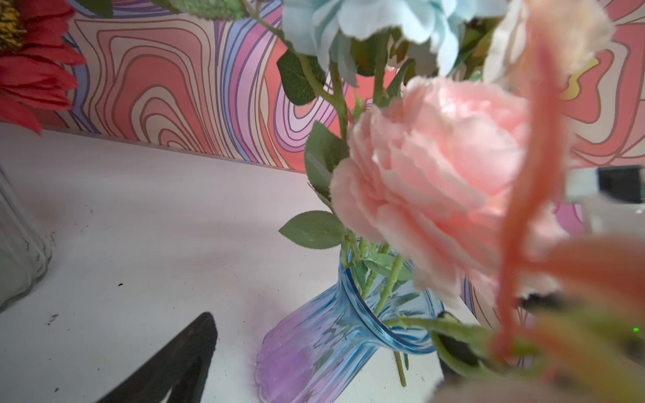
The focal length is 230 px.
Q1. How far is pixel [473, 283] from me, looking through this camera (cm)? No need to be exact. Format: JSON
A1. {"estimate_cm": 6}

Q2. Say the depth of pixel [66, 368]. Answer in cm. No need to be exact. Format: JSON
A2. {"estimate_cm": 21}

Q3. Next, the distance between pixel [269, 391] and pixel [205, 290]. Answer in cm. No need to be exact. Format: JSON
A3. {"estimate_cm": 15}

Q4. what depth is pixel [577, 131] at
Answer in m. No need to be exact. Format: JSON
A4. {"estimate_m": 0.52}

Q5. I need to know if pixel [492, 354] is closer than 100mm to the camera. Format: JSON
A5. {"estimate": true}

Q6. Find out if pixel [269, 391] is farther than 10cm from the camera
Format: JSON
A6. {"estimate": true}

